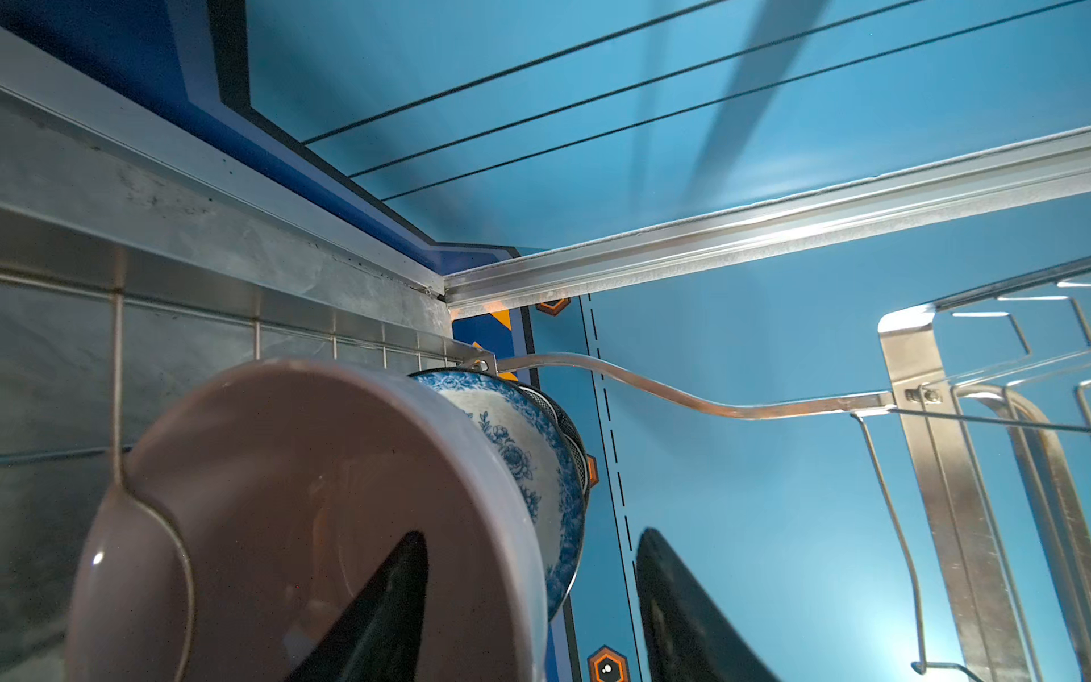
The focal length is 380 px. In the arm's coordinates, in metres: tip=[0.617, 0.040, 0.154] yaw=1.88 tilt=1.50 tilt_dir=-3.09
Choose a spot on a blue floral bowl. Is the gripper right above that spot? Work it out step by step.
Blue floral bowl: at (524, 434)
Spot straight below the gripper: (262, 582)
Error right in the image ≈ 0.062 m
Error up in the image ≈ 0.078 m
Image right, in the arm's axes = (cos(yaw), sin(yaw)) = (cos(1.88), sin(1.88)) = (-0.304, 0.953)
Image up, in the arm's axes = (-sin(yaw), cos(yaw)) = (-0.953, -0.304)
Move = error right × image right + error up × image up = 0.062 × (-0.304, 0.953) + 0.078 × (-0.953, -0.304) = (-0.093, 0.035) m
Target = tip + move = (0.617, 0.040) + (-0.093, 0.035) = (0.524, 0.075) m
Distance to move = √((-0.093)² + 0.035²) = 0.099 m
Lined up (within 0.02 m)? 0.099 ≥ 0.02, so no
